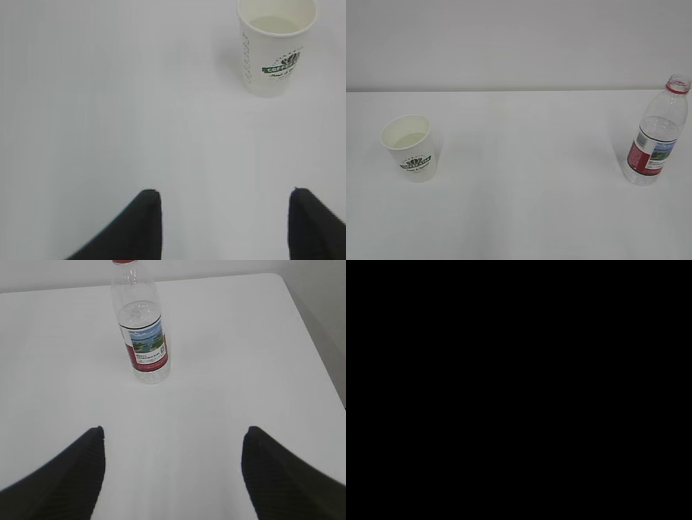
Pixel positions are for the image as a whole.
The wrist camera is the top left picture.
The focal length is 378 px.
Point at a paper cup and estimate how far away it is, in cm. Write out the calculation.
Position in the image: (275, 40)
Edge pixels: (241, 42), (307, 35)
Size in pixels = sqrt((307 - 241)^2 + (42 - 35)^2) = 66 px
Physical size ≈ 7.2 cm
Distance = focal length * physical size / size in pixels = 378 * 7.2 / 66 = 41.2 cm
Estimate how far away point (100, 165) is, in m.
0.418
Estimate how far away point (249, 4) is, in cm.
41.9
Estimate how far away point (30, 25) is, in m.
0.549
